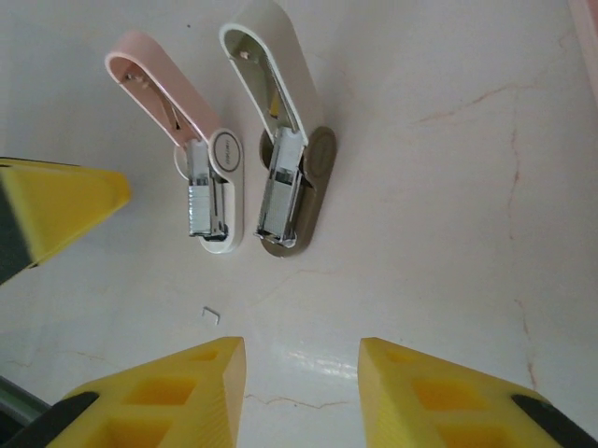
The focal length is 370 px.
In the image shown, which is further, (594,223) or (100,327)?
(100,327)

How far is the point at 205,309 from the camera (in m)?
0.217

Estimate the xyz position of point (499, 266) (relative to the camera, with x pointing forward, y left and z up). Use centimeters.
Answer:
(14.2, -7.8, -1.6)

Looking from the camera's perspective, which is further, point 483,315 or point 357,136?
point 357,136

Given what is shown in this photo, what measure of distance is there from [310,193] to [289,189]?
11 millimetres

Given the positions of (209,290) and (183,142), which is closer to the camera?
(183,142)

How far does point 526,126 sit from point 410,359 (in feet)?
0.357

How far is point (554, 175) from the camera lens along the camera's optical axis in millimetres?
133

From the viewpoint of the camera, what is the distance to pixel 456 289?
0.149 meters

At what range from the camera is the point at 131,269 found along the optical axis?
0.251 meters

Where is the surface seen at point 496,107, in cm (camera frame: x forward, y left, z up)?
(14.3, -7.8, 4.6)

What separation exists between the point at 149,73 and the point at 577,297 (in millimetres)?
187

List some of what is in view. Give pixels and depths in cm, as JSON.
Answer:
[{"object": "pink stapler", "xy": [213, 201], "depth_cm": 19.2}, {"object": "desk", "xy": [448, 233], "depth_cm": 15.1}]

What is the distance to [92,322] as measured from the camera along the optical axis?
27.2cm

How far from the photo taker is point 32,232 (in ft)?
0.442

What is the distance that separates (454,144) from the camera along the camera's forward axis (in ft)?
0.493

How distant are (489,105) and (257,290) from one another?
0.139 m

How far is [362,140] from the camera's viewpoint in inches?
6.69
